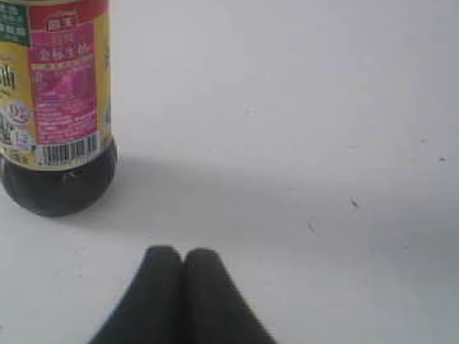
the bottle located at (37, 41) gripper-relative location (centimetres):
6 to the left, 1 up, 16 forward
